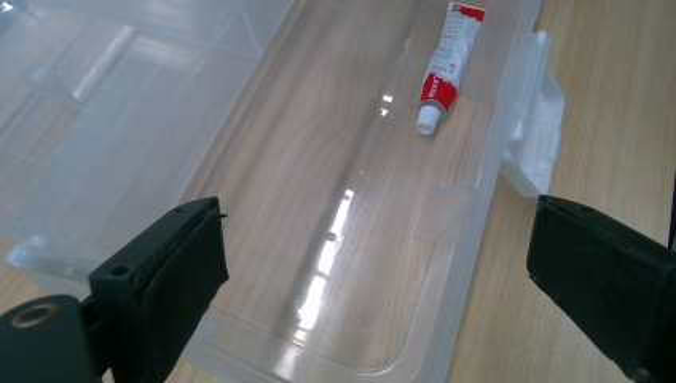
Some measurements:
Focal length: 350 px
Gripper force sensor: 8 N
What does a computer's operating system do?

It manages the computer's hardware and lets other programs run on it.

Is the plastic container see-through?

Yes, you can see the wood-patterned surface through it.

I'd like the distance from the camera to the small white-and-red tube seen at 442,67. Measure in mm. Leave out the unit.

264

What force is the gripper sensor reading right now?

The gripper force sensor reads 8 N.

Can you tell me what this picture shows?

A clear plastic container with a small red and white tube in it sits on a light wood-patterned surface, with two black gripper fingers at the edges of the view.

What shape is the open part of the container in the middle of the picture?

It is roughly rectangular with rounded corners.

